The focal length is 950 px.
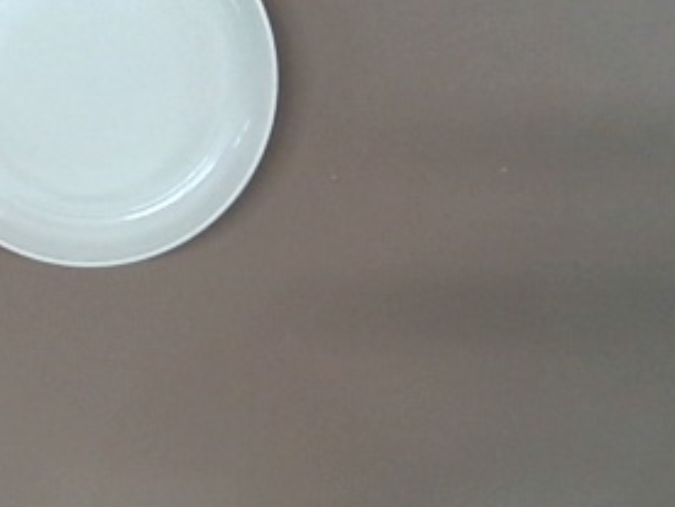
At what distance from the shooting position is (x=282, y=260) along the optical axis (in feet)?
1.778

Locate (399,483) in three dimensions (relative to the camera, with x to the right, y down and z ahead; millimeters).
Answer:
(36, 142, 605)

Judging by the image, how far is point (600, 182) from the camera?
0.551 meters

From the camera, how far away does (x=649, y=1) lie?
1.705 feet

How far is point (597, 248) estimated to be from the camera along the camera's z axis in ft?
1.855

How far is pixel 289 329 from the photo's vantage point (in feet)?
1.829

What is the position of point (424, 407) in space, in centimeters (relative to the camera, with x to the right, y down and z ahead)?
(5.0, 9.2, 58.7)

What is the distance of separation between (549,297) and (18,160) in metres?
0.311

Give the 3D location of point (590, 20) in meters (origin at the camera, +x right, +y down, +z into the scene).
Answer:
(0.129, -0.121, 0.519)

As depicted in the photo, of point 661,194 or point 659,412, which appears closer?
point 661,194

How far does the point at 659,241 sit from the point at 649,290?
0.030m

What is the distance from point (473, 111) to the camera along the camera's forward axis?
0.527 m

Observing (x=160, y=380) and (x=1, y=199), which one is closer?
(x=1, y=199)

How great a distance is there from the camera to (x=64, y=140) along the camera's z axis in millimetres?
496

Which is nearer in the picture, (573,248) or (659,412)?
(573,248)

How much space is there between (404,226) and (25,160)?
0.214 meters

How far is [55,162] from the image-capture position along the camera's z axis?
499 mm

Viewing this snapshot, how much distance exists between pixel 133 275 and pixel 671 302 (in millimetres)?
310

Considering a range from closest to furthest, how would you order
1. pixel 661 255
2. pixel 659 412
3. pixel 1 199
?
pixel 1 199
pixel 661 255
pixel 659 412

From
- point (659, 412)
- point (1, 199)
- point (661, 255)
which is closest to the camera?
point (1, 199)

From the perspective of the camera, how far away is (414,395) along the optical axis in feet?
1.914

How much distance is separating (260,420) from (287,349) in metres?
0.050

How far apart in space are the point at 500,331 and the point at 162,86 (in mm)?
242
